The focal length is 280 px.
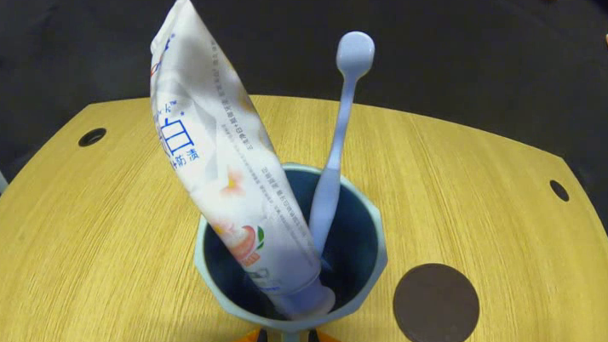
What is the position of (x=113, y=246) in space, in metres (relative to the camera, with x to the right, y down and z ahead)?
(-0.181, 0.072, 0.203)

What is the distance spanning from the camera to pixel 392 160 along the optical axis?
33.6cm

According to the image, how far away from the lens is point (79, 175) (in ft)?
0.936

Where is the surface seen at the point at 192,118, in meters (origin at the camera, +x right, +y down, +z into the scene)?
(-0.037, -0.022, 0.087)

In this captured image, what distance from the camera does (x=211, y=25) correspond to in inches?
14.42

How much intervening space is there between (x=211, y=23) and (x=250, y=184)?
0.408 metres

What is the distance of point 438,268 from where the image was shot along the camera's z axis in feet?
0.671

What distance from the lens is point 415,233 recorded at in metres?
0.238

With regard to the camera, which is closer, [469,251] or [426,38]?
[469,251]

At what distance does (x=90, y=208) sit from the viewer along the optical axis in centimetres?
23.9

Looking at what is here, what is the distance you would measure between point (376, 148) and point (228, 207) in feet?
0.965

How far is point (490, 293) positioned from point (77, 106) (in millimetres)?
822

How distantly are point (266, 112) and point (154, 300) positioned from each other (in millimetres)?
339

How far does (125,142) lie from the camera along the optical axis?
353 mm

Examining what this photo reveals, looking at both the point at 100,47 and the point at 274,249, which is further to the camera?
the point at 100,47

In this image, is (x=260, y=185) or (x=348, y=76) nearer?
(x=260, y=185)

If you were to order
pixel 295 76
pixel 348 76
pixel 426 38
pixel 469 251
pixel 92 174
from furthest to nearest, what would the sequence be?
1. pixel 295 76
2. pixel 426 38
3. pixel 92 174
4. pixel 469 251
5. pixel 348 76

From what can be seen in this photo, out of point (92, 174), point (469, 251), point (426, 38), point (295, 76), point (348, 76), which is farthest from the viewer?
point (295, 76)

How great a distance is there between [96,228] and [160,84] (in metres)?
0.233

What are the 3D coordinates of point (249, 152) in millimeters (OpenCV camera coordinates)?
(-20, -8, 97)

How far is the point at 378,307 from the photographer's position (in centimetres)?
17.8

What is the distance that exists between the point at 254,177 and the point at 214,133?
2.3cm

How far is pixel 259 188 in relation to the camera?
0.320 feet
